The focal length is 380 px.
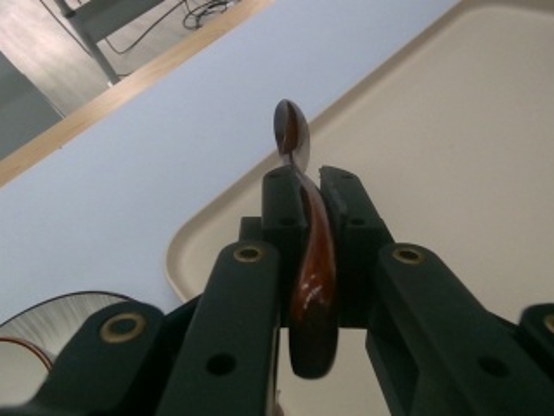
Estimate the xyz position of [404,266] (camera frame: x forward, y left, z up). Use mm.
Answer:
(74, -25, -12)

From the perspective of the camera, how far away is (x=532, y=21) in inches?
12.19

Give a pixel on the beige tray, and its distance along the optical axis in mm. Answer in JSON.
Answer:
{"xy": [521, 174], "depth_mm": 228}

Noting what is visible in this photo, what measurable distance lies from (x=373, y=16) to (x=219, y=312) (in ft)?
1.32

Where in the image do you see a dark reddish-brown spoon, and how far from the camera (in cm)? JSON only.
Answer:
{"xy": [309, 260], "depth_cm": 8.4}

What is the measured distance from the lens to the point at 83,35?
158.3cm

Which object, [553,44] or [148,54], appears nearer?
[553,44]

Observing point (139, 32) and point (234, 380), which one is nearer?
point (234, 380)

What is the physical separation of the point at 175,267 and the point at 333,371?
0.12 m

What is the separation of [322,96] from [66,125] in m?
0.33

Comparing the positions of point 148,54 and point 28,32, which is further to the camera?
point 28,32

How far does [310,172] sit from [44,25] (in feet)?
10.89

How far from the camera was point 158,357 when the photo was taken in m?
0.06

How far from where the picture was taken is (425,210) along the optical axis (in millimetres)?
231

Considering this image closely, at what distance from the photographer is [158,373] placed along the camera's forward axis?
6.1cm

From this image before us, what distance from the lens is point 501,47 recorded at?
11.83 inches

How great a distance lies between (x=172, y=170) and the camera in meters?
0.32

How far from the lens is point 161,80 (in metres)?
0.42

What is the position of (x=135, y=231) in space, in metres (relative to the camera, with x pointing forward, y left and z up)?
(0.291, 0.109, -0.018)
